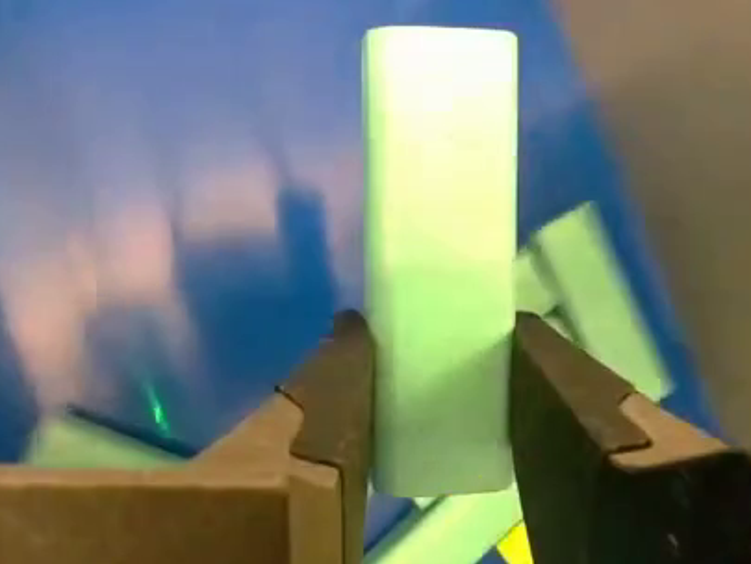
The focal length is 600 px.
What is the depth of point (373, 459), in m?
0.089
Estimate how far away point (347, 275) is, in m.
0.206
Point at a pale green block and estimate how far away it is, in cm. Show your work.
Position in the image: (440, 238)
Edges: (440, 28), (440, 492)
Span in the image = 492 - 28 = 464 px
Real span ≈ 6.6 cm
Depth = focal length * real span / span in the image = 600 * 6.6 / 464 = 8.5 cm
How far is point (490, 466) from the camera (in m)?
0.089
